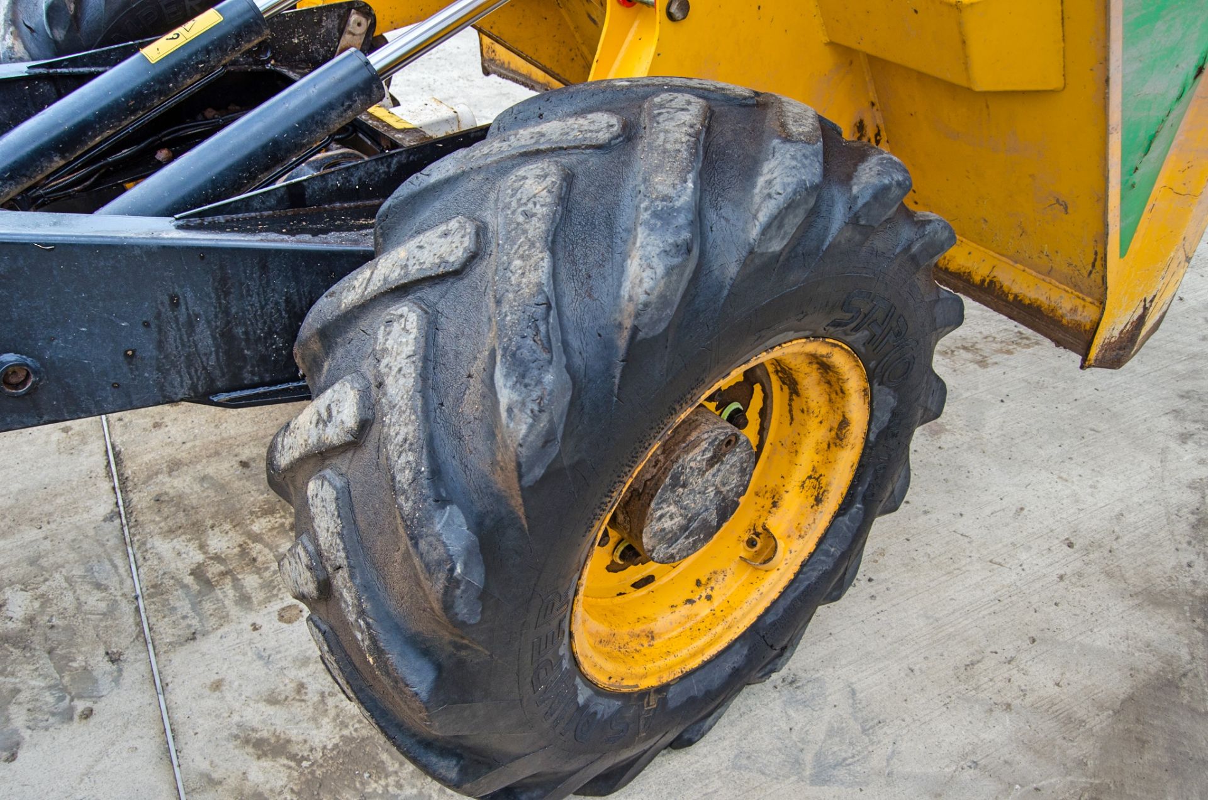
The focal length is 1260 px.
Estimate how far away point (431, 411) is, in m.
1.471
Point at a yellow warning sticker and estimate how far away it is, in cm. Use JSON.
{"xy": [181, 35], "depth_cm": 179.5}
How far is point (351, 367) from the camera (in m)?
1.542
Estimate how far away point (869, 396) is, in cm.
198.7
